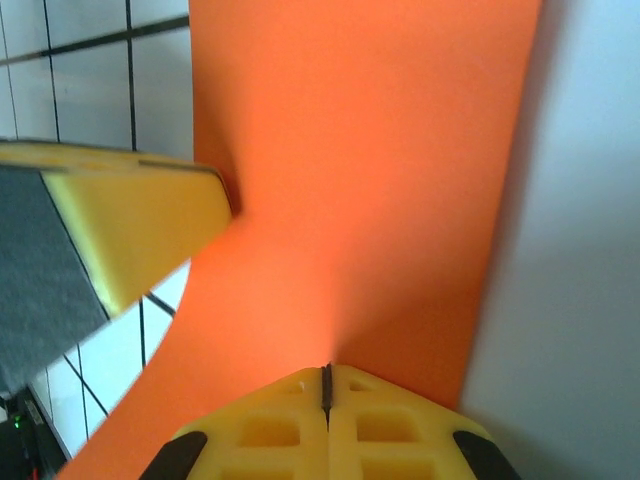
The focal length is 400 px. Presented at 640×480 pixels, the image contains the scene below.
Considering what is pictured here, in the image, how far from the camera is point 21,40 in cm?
23.9

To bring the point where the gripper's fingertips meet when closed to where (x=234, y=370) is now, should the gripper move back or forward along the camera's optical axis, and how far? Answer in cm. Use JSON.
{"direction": "forward", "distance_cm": 3.4}

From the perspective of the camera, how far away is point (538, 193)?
6.0 cm

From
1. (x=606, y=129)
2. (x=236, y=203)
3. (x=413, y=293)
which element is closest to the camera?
(x=606, y=129)

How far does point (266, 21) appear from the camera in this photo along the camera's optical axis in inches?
3.71

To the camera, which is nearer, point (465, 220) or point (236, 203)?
point (465, 220)

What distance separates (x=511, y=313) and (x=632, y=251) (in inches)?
0.76

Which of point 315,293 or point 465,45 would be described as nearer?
point 465,45

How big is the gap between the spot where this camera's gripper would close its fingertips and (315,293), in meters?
0.023

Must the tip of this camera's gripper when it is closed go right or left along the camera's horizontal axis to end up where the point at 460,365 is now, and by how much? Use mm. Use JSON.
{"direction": "right", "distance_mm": 24}

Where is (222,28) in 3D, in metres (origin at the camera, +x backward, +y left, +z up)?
(-0.106, 0.026, 0.058)

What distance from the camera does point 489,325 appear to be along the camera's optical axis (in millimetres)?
68

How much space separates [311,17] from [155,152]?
8.3 centimetres

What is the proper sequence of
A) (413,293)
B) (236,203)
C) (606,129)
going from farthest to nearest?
(236,203), (413,293), (606,129)

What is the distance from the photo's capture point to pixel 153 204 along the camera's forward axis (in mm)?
95

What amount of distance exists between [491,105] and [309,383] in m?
0.061

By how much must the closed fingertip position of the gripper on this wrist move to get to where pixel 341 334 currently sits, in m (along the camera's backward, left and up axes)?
(0.000, -0.003, 0.013)

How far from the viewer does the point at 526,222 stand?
0.062m

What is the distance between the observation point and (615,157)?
5.3 cm

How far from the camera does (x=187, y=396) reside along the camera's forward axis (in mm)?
155

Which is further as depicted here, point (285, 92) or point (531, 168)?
point (285, 92)

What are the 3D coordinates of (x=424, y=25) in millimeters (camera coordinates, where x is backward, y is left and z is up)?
(-68, -18, 38)

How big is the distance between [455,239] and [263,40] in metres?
0.067

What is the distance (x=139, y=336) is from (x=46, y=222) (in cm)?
10.7

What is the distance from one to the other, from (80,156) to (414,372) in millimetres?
102

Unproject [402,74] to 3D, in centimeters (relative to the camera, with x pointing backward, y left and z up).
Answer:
(-7.2, -1.5, 3.1)

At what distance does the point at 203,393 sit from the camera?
145mm
